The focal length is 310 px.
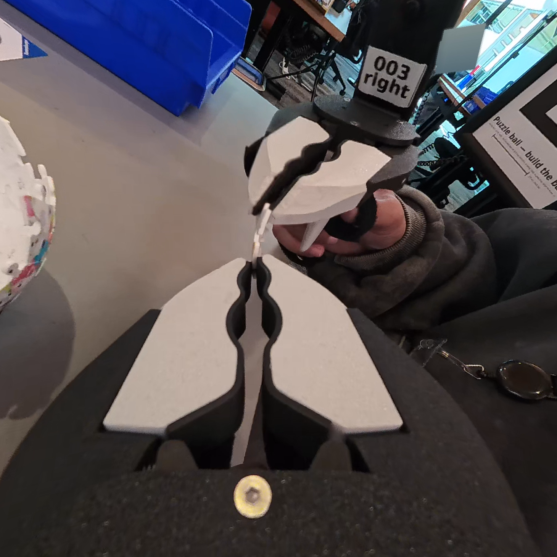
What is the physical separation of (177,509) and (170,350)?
3.9cm

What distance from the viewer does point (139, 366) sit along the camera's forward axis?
74 mm

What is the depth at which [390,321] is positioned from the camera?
0.338 m

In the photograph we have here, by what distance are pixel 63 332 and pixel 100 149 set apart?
0.181 meters

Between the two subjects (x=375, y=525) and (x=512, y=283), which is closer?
(x=375, y=525)

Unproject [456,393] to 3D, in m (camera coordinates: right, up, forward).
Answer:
(0.142, -0.093, 0.258)

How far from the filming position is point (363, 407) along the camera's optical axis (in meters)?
0.068

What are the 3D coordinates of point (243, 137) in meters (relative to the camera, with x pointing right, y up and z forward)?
(-0.052, 0.200, 0.439)

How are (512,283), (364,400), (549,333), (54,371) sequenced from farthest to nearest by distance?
(512,283), (549,333), (54,371), (364,400)

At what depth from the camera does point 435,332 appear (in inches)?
12.59

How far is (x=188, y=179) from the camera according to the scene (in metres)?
0.322

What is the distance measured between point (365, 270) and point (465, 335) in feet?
0.360

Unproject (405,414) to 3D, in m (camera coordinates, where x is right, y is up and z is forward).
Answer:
(0.027, -0.029, 0.067)

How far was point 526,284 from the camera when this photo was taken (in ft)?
1.005

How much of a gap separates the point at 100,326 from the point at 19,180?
0.094 metres

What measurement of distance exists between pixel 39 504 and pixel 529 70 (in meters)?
0.776

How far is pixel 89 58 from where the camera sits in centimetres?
33.5

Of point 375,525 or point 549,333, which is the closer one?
point 375,525

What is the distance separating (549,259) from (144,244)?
0.361 m

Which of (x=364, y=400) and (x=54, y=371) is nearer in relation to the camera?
(x=364, y=400)

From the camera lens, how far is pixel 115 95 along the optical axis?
32.7 cm

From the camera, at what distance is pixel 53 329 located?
17.4 cm

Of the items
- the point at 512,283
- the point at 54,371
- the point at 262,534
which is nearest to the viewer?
the point at 262,534
